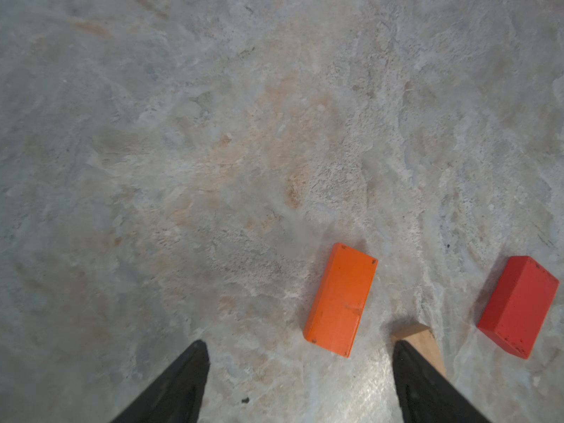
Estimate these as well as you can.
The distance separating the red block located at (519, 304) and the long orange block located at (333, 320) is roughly 5in.
